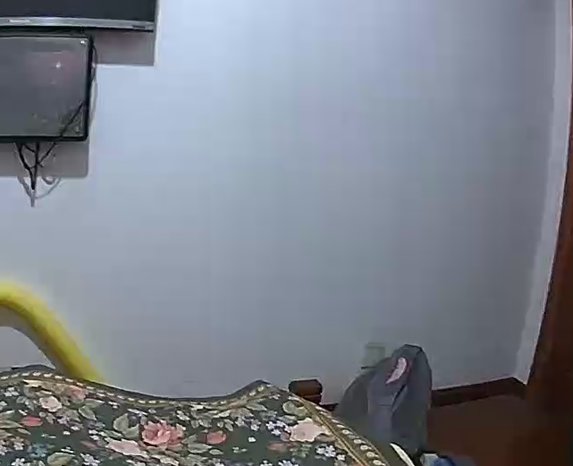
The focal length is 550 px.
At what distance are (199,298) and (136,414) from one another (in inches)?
35.70

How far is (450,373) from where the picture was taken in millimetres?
2173

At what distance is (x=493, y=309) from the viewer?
2.207 metres

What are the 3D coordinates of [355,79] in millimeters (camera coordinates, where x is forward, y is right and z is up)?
(1738, 231, 502)

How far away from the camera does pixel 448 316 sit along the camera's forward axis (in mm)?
2098

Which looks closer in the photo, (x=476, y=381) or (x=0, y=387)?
(x=0, y=387)

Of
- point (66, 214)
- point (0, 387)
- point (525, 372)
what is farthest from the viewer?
point (525, 372)

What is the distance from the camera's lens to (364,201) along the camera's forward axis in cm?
183.4

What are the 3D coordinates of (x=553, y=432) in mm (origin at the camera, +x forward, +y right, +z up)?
(2026, 1163, -794)

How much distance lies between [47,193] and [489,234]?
1631 millimetres

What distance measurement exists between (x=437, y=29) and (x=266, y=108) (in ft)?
2.428

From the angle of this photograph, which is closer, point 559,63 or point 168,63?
point 168,63

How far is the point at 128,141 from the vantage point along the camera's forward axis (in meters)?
1.480

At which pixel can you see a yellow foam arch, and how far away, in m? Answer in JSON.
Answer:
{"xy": [1, 298], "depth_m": 1.368}

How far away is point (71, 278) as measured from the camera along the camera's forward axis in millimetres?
1473

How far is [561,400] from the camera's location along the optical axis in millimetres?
2051

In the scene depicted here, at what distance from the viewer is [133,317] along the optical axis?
1571 mm

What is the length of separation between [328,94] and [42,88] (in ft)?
2.838
